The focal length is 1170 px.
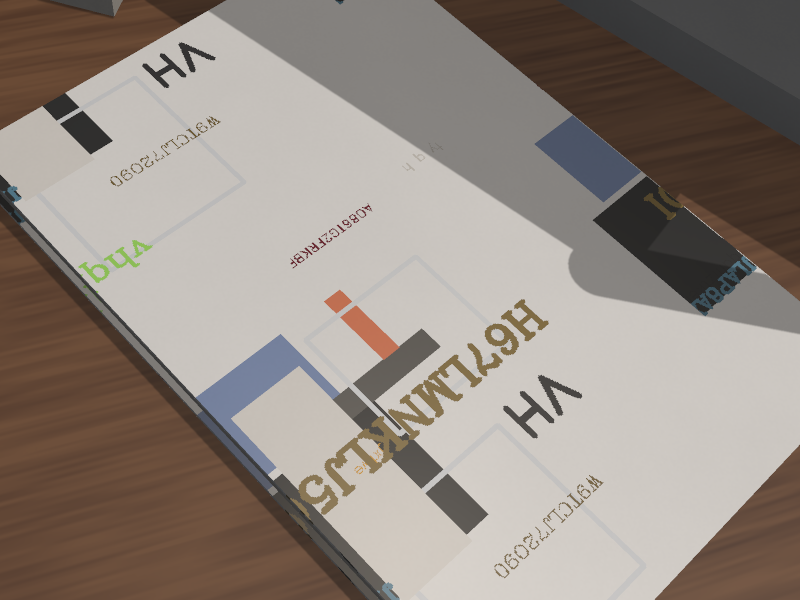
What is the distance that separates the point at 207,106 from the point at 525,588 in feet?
0.441

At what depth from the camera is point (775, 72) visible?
29.9 centimetres

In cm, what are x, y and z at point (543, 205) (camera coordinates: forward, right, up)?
(27.5, 3.4, 2.2)

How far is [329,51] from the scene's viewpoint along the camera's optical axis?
29.2 centimetres

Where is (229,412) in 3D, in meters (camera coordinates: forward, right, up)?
(0.239, -0.035, -0.023)

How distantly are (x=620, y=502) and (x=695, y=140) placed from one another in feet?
0.358

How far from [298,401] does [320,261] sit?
0.035 meters

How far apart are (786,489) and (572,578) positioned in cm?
5.8

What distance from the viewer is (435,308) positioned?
0.257 m

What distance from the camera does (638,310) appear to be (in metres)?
0.263

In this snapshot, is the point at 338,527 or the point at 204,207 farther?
the point at 204,207

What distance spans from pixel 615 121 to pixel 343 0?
77 mm

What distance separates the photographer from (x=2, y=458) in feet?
0.783

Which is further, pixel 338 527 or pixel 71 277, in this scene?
pixel 71 277

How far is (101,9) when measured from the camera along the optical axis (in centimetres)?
30.1

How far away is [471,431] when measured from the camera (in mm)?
243

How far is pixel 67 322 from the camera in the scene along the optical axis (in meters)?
0.256

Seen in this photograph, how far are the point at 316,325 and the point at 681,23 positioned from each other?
0.131 metres

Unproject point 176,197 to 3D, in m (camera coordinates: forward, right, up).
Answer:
(0.265, -0.051, 0.023)

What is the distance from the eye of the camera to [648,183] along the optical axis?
0.924 ft
